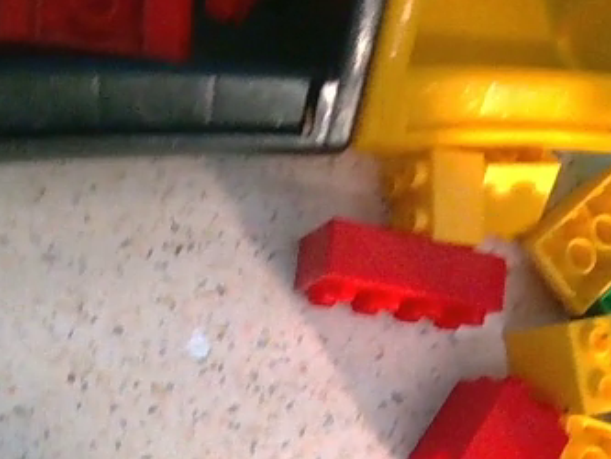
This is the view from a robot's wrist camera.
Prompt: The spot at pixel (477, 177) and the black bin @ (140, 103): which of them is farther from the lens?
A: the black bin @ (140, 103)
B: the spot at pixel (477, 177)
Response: B

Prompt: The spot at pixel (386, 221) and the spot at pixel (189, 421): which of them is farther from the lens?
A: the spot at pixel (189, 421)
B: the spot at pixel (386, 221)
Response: B

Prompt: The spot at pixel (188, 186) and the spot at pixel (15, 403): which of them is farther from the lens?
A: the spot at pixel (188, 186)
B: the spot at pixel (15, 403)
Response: A

